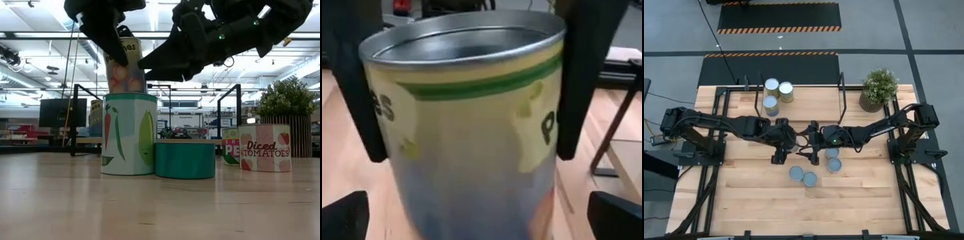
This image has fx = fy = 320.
1. The tall can at (470, 146) within 0.01 m of the fingers' ends?
A: Yes
B: No
B: No
